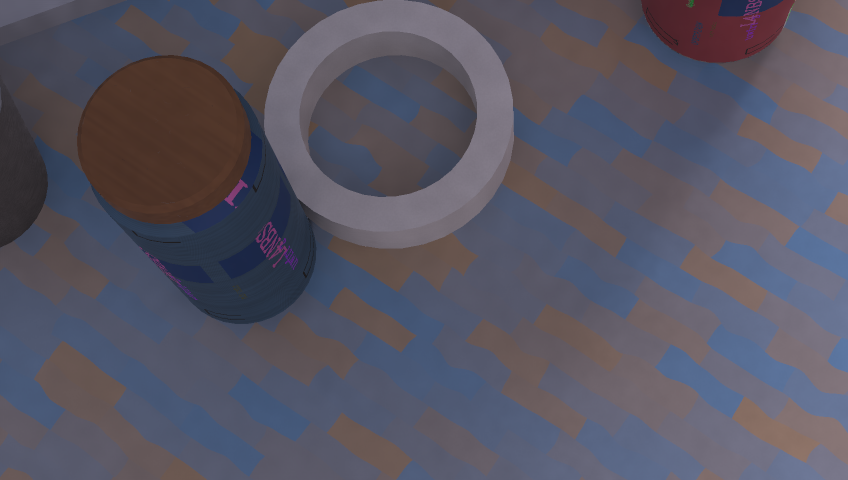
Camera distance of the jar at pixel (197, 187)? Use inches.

17.1 inches.

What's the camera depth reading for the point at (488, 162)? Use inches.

22.1 inches.

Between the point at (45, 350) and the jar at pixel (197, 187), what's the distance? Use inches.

7.0 inches.

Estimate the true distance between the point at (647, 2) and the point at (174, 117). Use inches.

9.3 inches.

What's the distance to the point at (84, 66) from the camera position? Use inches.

24.2 inches.

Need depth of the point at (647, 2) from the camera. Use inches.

23.0 inches.

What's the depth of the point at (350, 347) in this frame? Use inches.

22.3 inches.

